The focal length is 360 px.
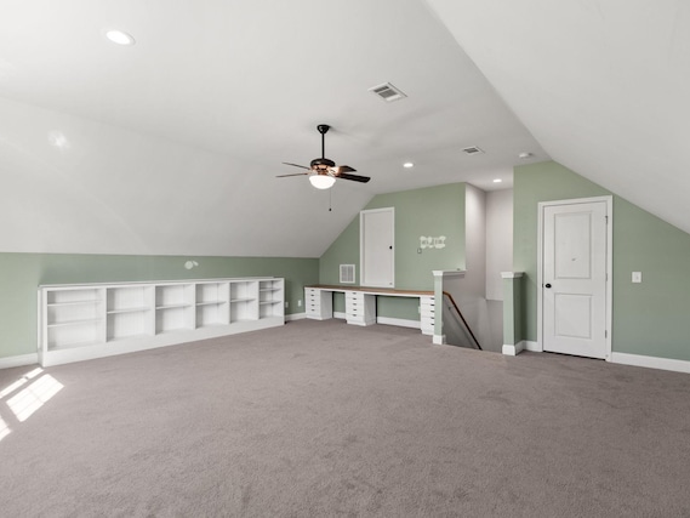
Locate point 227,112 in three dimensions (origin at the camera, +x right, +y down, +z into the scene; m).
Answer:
(-1.20, -1.49, 3.66)

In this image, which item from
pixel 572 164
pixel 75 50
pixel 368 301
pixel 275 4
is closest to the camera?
pixel 275 4

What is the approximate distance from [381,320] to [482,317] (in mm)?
2055

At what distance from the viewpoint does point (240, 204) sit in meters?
6.04

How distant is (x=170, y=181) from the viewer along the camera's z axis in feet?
16.3

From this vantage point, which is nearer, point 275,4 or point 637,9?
point 637,9

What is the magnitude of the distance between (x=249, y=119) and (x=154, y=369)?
3129 mm

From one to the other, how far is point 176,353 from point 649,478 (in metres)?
5.10

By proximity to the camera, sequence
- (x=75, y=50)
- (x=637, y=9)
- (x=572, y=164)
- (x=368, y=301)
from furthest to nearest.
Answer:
(x=368, y=301), (x=572, y=164), (x=75, y=50), (x=637, y=9)

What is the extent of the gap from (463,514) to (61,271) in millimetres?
5506

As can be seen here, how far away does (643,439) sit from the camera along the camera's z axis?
8.83 ft

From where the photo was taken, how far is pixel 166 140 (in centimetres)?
448

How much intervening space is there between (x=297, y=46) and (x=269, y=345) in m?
4.24

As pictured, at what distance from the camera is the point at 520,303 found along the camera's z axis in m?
5.37

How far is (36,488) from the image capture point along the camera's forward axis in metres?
2.04

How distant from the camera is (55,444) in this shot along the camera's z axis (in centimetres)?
252

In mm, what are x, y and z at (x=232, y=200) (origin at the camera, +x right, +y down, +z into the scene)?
(-1843, -950, 5876)

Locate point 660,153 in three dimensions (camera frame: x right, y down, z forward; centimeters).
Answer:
(214, -72, 250)

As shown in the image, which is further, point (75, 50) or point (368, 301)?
point (368, 301)

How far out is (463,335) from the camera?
22.5ft

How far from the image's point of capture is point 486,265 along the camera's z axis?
762 centimetres

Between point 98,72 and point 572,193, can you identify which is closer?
point 98,72

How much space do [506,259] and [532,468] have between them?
5696 mm
